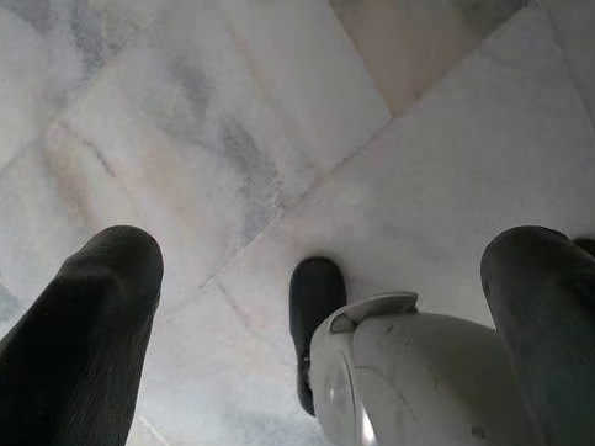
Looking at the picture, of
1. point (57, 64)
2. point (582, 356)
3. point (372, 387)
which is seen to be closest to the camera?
point (582, 356)

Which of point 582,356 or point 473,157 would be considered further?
point 473,157

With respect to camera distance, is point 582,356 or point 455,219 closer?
point 582,356

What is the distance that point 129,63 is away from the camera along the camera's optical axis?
1.956 ft

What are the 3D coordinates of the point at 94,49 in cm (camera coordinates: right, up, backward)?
(-24.0, 20.4, -59.5)

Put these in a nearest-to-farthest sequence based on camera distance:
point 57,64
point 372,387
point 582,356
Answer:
1. point 582,356
2. point 372,387
3. point 57,64

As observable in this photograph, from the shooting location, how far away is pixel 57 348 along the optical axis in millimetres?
64

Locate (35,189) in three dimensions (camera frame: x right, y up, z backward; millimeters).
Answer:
(-315, 41, -603)

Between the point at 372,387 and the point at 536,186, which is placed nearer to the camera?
the point at 372,387

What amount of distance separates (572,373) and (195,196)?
559 mm

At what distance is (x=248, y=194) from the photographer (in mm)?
606

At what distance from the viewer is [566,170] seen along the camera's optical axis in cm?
61.1

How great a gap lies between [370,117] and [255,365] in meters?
0.328

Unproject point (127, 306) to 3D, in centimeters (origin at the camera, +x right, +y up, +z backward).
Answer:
(-2.7, -1.3, -7.9)

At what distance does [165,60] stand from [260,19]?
12.2cm

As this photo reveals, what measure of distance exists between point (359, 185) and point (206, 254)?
20.0 centimetres

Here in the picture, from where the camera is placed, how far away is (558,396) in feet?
0.247

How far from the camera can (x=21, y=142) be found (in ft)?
1.967

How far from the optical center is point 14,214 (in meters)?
0.604

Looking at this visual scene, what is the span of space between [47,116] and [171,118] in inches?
5.85

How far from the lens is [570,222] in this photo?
615 millimetres

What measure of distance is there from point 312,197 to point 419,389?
443mm

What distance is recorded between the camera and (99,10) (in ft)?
1.945
